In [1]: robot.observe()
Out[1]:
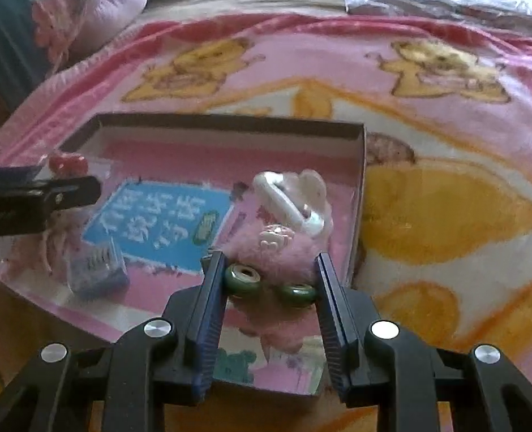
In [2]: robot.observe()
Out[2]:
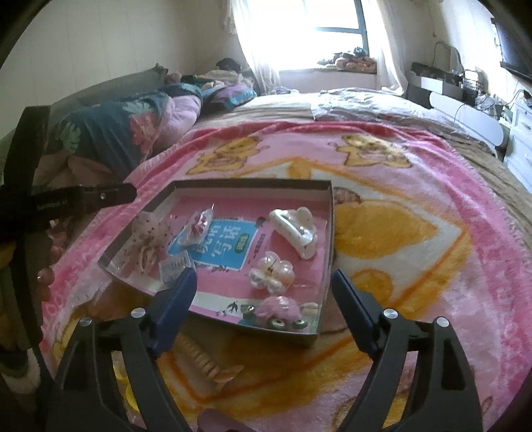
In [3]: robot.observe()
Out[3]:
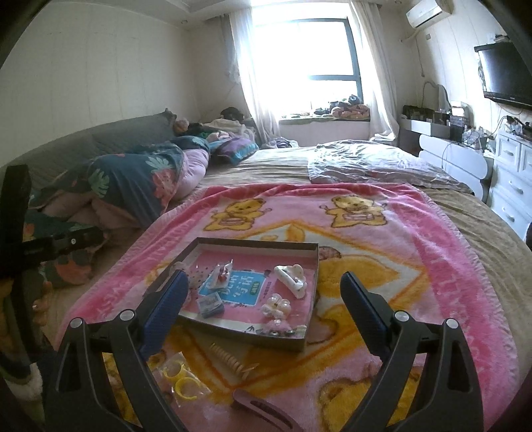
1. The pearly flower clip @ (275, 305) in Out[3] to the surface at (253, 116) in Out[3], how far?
Around 270.5 cm, point to point.
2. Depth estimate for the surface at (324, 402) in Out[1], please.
Around 17.0 cm.
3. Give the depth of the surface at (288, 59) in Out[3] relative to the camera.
The surface at (288, 59) in Out[3] sits about 250.0 cm away.
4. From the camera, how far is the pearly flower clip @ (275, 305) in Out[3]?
About 29.6 cm.
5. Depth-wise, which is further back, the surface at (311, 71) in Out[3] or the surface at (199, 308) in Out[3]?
The surface at (311, 71) in Out[3], I'd say.
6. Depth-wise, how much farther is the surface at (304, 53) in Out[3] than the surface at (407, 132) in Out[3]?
52.1 cm, approximately.
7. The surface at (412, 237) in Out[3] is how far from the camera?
Roughly 40.5 cm.
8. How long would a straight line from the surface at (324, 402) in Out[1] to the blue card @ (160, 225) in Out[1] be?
Straight line: 18.0 cm.
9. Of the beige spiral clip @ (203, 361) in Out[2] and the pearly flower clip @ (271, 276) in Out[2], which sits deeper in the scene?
Farther: the pearly flower clip
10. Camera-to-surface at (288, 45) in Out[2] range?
I'd estimate 204.2 cm.
